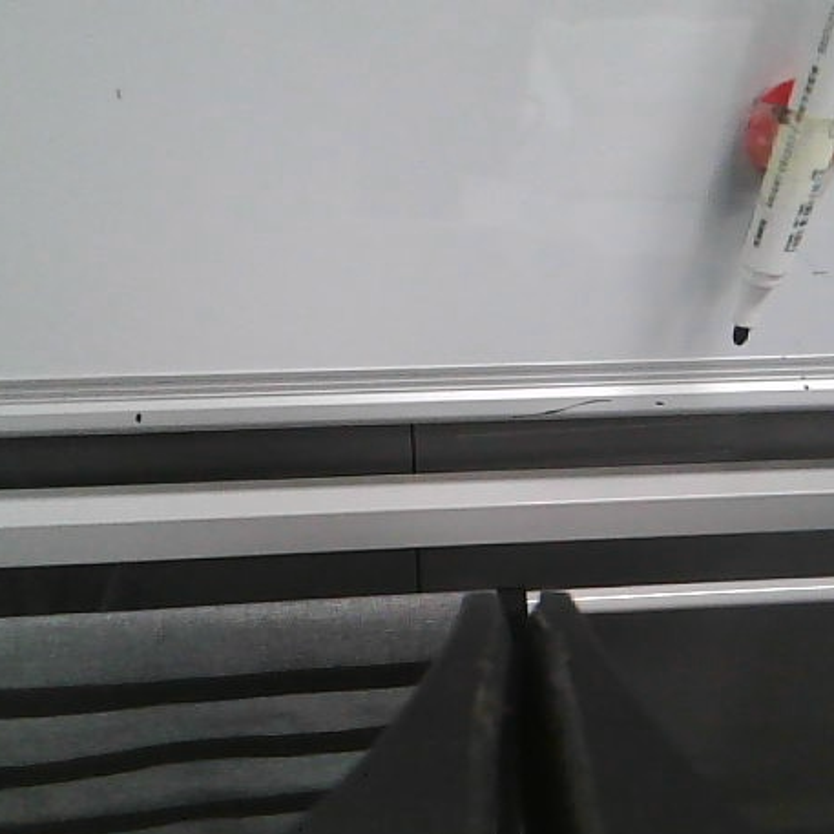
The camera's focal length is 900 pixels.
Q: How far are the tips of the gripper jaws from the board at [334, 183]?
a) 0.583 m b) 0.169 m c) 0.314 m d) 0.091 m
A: b) 0.169 m
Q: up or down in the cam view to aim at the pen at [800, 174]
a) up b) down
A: a) up
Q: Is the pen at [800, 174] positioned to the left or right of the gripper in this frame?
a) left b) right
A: b) right
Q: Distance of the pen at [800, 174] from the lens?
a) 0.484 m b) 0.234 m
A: b) 0.234 m
